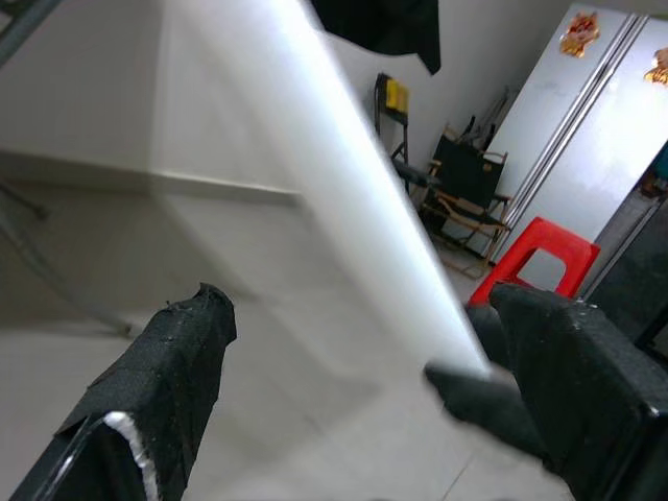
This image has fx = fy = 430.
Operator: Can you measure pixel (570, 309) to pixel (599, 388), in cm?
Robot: They're about 1.8 centimetres apart.
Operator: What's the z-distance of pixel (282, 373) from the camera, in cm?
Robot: 93.1 centimetres from the camera.
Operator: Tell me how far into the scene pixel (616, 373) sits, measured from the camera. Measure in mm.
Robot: It's 65 millimetres away.
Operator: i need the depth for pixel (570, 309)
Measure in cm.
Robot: The camera is 8.1 centimetres from pixel (570, 309).
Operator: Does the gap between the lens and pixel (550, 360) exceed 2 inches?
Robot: yep
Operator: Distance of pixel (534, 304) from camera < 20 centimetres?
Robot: yep
